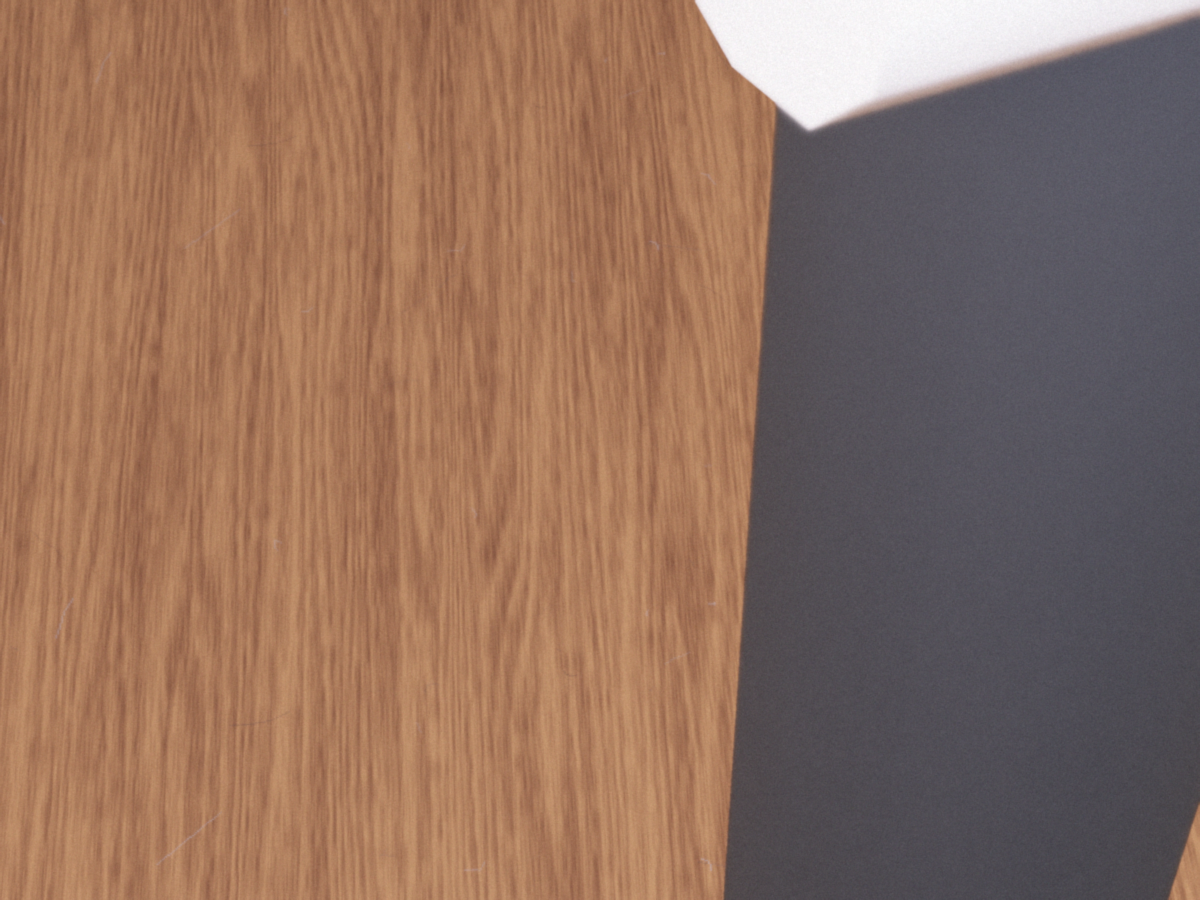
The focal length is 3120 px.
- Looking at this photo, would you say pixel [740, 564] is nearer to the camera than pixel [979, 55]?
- No.
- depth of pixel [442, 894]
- Around 0.918 m.
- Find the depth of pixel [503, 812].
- It's 0.935 m away.
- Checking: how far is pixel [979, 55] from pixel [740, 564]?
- 0.746 m or so.
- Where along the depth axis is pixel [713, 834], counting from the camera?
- Its depth is about 0.928 m.
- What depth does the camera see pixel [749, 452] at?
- The camera is 1.020 m from pixel [749, 452].
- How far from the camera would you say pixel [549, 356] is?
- About 1.049 m from the camera.
